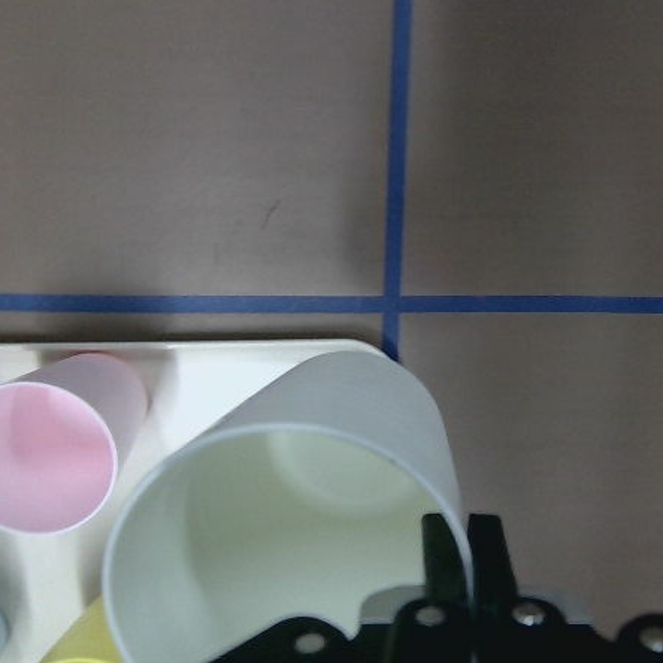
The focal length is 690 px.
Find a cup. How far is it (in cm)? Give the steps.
Pixel: (36, 447)
Edges: (24, 376), (83, 522)
Apparent span = √((83 − 24)² + (522 − 376)²) = 157 px
Actual span ≈ 7.6 cm
Distance from the camera = focal length × actual span ÷ apparent span = 690 × 7.6 ÷ 157 = 33.4 cm
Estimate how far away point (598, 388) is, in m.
0.425
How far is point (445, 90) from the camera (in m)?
0.379
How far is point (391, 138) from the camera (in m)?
0.382
